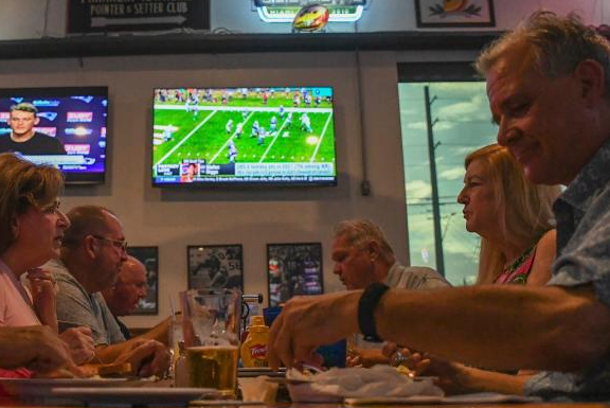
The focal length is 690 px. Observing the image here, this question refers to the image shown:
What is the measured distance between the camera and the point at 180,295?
1.27m

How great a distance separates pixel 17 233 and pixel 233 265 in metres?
3.15

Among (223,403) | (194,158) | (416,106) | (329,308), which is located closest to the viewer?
(223,403)

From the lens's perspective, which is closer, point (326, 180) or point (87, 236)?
point (87, 236)

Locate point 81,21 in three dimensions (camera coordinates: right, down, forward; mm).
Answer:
(-1919, -1563, 5821)

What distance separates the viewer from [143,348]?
5.65 ft

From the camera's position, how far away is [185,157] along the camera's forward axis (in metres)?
5.36

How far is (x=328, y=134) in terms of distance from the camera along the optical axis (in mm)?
5493

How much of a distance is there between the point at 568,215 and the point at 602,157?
0.37 feet

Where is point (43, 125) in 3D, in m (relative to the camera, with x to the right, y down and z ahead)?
(-2.08, -0.63, 5.36)

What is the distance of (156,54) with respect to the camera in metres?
5.69

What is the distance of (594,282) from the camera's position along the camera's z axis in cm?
93

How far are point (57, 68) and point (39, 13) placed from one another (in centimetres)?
62

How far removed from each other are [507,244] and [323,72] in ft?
11.7

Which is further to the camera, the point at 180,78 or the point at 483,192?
the point at 180,78

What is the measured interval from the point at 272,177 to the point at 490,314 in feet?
14.5

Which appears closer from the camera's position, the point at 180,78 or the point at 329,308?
the point at 329,308

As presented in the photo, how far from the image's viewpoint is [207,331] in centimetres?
119

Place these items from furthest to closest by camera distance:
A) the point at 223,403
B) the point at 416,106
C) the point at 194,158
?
1. the point at 416,106
2. the point at 194,158
3. the point at 223,403

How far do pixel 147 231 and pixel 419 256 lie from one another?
236 centimetres

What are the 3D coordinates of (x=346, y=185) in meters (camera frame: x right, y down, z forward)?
(0.32, -0.14, 5.61)

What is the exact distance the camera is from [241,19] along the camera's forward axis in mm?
5955

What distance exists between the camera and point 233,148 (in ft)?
17.6
